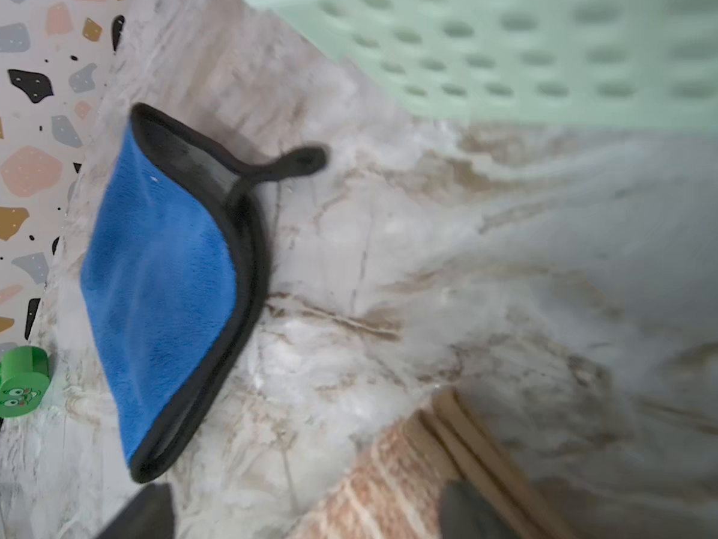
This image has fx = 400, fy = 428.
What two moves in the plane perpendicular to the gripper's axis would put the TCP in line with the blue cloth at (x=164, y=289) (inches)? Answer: Left 3.3 in, down 0.9 in.
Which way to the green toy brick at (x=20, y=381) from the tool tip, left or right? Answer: Left.
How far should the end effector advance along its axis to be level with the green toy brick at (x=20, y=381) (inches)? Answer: 8.9 in.
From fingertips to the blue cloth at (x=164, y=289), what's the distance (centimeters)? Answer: 16.5 cm.
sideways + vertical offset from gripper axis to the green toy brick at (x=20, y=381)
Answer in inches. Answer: Left 10.6 in, down 6.4 in.
